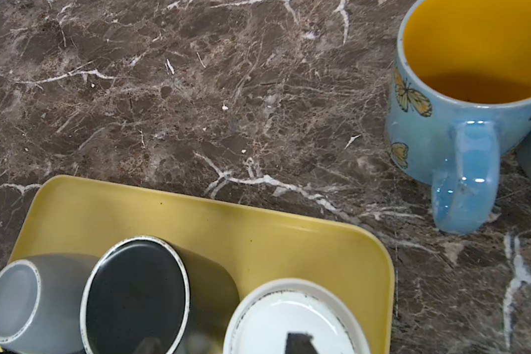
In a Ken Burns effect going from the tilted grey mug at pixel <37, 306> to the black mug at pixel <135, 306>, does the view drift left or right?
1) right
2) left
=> 1
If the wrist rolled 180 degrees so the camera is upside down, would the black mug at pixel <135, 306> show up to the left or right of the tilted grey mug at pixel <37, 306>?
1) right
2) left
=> 2
